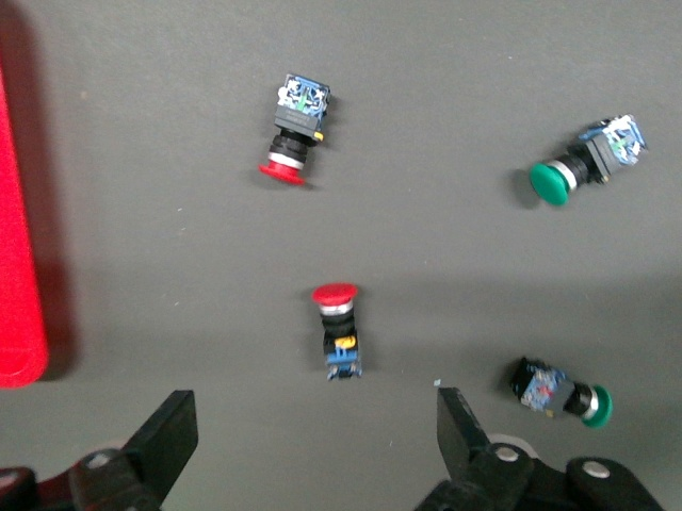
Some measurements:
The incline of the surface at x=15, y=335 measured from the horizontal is 3°.
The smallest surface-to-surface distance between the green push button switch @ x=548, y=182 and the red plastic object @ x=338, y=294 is 169 mm.
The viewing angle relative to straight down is 13°.
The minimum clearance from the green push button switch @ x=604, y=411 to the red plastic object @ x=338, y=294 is 238 mm.
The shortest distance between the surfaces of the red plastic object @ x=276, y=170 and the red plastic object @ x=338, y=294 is 90 mm.
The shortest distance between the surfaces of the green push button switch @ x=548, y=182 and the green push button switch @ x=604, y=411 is 177 mm.
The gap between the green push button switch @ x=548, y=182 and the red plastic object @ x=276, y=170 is 183 mm.
